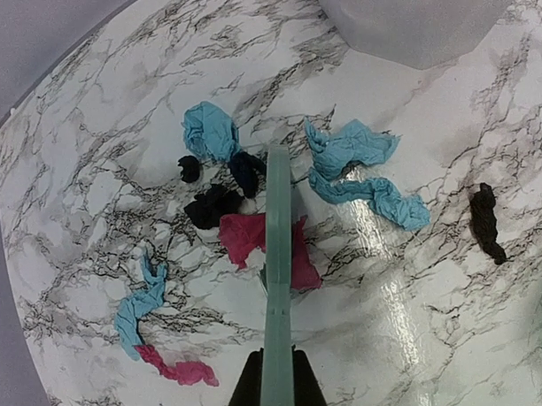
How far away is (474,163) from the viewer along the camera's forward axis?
0.650 feet

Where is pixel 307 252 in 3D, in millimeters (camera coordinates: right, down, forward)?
(28, 38, 226)

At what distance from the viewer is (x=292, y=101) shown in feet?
0.792

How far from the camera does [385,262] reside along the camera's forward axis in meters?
0.210

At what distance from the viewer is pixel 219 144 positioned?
0.762 feet

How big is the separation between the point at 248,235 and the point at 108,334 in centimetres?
20.1

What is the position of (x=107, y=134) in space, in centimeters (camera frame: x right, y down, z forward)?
(-18.1, -7.6, 29.3)

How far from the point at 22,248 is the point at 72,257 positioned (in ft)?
0.430

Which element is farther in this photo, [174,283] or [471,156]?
[174,283]

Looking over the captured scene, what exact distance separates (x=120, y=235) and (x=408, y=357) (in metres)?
0.285

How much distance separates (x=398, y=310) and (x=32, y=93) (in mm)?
572

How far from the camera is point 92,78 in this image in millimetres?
313

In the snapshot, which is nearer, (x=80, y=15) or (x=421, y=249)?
(x=421, y=249)

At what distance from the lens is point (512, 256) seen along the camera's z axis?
182 mm

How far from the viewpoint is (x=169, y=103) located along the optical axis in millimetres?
274

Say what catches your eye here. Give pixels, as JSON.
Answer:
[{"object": "mint-green brush", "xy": [278, 282]}]

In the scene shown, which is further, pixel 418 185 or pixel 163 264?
pixel 163 264

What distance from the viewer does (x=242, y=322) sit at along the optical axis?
0.766ft
